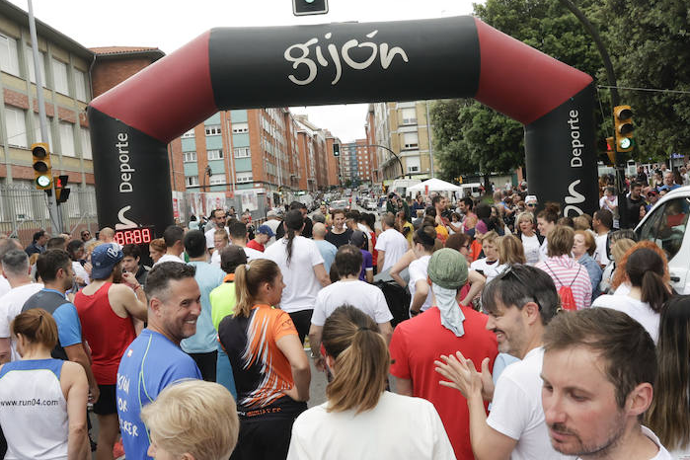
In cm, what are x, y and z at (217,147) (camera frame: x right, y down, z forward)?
(-1347, -877, 7122)

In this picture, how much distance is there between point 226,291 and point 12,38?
30410mm

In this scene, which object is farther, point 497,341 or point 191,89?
point 191,89

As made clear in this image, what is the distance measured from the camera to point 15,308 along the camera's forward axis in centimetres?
509

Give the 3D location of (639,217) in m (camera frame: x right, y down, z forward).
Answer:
(6.53, -0.27, 14.59)

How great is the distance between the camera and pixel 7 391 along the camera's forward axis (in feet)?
11.1

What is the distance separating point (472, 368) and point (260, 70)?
8.61 metres

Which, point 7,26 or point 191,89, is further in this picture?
point 7,26

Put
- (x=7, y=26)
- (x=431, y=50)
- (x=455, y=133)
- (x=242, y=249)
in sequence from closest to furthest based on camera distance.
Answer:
(x=242, y=249), (x=431, y=50), (x=7, y=26), (x=455, y=133)

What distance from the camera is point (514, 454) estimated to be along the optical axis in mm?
2739

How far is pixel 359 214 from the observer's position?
33.8 ft

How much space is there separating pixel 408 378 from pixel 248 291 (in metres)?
1.30

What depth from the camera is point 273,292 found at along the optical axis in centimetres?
412

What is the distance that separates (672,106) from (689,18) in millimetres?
3233

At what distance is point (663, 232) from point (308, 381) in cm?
480

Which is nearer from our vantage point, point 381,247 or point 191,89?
point 381,247

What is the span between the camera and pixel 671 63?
18.0 meters

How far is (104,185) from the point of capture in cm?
1100

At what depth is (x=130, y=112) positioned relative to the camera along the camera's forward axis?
10.8m

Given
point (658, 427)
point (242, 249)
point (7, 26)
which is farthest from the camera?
point (7, 26)

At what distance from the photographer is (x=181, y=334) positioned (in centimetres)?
328

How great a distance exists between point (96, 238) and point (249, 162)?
60511 mm

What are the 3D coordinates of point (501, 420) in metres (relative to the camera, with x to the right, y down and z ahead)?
(0.62, 0.75, 2.61)
